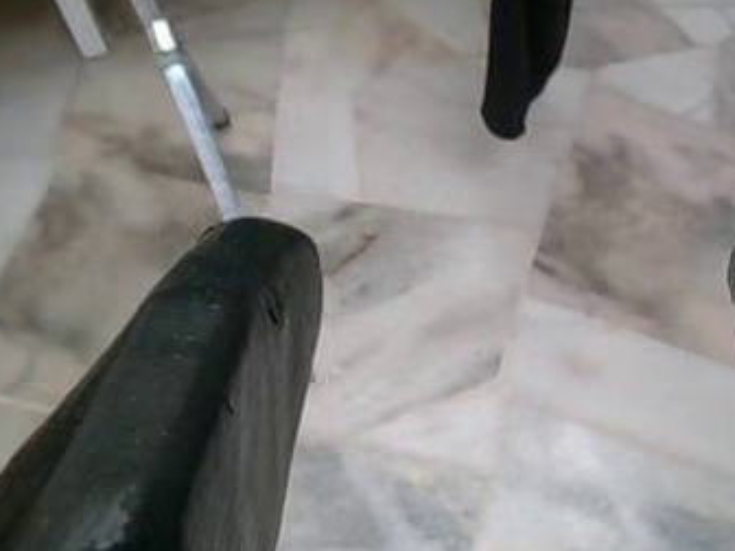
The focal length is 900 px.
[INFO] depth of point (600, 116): 44.9 in
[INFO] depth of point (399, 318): 39.1 in
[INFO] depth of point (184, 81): 34.1 in
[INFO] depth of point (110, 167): 48.3 in
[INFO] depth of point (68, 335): 41.4 in
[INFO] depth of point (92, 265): 44.0 in
